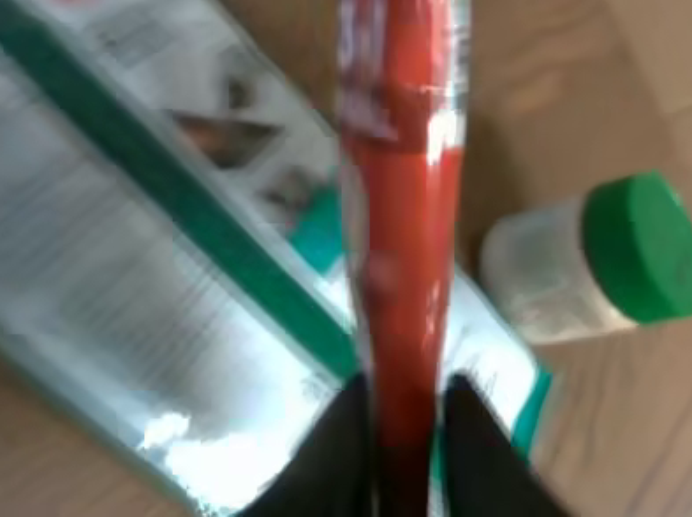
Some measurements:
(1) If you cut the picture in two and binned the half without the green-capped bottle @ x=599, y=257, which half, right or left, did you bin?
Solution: Left
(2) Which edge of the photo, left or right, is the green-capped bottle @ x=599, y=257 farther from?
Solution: Left
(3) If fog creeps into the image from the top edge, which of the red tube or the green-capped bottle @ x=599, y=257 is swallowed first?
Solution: The red tube
